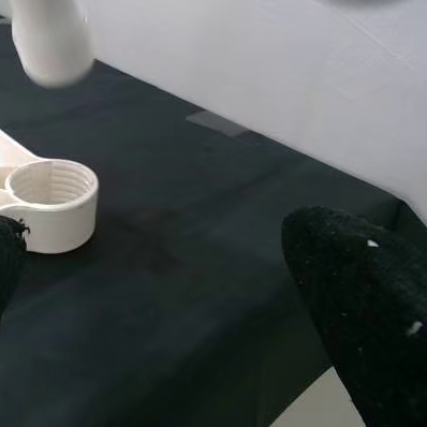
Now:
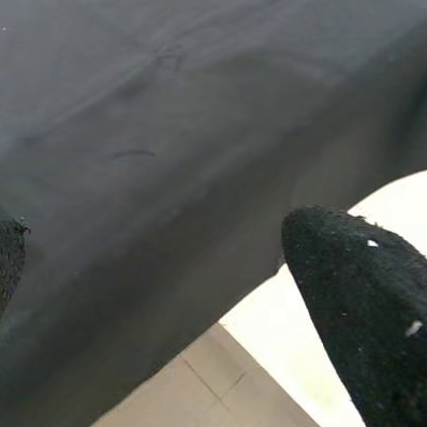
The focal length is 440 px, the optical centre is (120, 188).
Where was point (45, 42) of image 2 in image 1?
hidden
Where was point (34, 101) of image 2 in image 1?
hidden
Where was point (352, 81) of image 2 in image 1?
hidden
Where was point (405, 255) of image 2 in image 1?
on the gripper
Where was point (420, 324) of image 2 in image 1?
on the gripper
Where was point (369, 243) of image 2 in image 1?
on the gripper
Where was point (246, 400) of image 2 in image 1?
out of view
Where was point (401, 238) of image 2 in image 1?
on the gripper
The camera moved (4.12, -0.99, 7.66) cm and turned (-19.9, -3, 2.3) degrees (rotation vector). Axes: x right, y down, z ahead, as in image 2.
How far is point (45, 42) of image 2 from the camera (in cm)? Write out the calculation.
In image 1: hidden, so can't triangulate
Depth by eye ≈ 31.9 cm
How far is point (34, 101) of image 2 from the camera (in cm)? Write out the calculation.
In image 1: hidden, so can't triangulate
Depth by eye ≈ 27.8 cm
